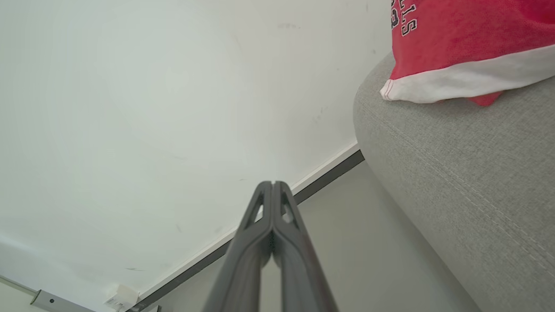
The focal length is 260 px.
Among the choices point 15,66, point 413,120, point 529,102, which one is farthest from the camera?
point 15,66

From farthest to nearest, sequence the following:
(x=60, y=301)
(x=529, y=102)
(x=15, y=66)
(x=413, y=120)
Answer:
(x=60, y=301), (x=15, y=66), (x=413, y=120), (x=529, y=102)

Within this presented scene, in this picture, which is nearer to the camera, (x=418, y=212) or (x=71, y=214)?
(x=418, y=212)

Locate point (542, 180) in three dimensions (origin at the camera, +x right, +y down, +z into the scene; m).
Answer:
(0.173, 0.016, 0.163)

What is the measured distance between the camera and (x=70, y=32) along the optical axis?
531 millimetres

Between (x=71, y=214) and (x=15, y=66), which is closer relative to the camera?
(x=15, y=66)

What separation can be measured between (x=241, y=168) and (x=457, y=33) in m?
0.602

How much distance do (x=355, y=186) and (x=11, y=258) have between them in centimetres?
113.4

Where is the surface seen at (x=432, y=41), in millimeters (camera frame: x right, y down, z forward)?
(130, -96, 221)

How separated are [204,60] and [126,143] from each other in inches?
11.59

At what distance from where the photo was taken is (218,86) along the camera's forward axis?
619mm

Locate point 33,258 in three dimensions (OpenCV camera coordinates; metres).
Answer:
(-0.813, 0.338, 0.808)

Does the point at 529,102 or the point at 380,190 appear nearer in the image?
the point at 529,102

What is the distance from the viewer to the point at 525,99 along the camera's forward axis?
194 millimetres

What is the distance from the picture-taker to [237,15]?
0.554 m

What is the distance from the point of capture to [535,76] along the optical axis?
186mm

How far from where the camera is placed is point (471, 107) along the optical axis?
0.750 ft

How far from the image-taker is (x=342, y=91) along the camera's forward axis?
26.06 inches

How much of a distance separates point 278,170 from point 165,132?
0.316 meters

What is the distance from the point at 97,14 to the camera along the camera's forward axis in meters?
0.522

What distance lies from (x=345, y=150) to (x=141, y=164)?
0.562 meters

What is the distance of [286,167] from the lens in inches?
29.64

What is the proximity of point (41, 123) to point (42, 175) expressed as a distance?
0.518ft
